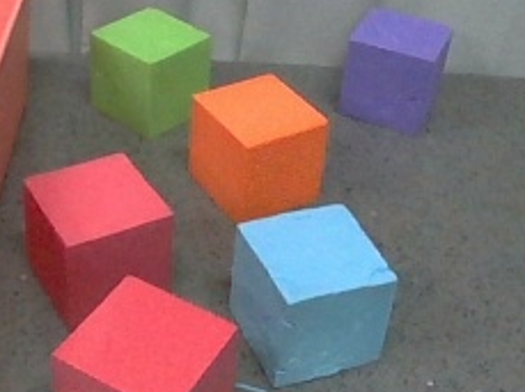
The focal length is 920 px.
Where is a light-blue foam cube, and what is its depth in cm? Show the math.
Position in the image: (315, 285)
Endpoints: (293, 212), (333, 373)
Apparent size = sqrt((333 - 293)^2 + (373 - 212)^2) = 166 px
True size ≈ 8.2 cm
Distance = focal length * true size / apparent size = 920 * 8.2 / 166 = 45.4 cm
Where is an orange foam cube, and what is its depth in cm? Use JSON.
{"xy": [257, 140], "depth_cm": 53.0}
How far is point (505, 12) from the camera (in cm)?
69.7
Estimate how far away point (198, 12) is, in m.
0.725
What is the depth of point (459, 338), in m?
0.488
